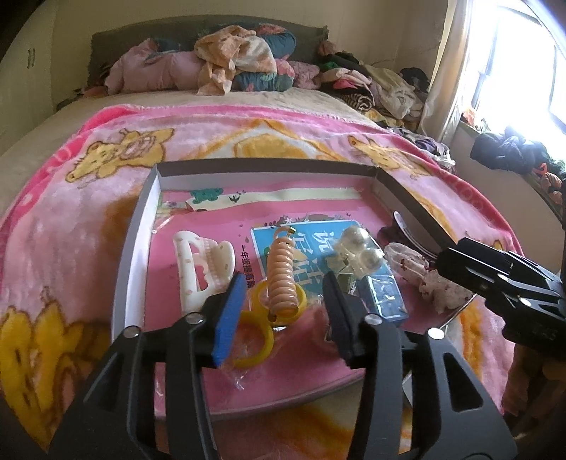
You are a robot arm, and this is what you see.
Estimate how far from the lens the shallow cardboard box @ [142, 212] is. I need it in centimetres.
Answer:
Close to 15.6 cm.
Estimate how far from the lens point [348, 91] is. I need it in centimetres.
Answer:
Close to 130.9 cm.
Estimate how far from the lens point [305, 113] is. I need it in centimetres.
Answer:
Close to 60.2 cm.
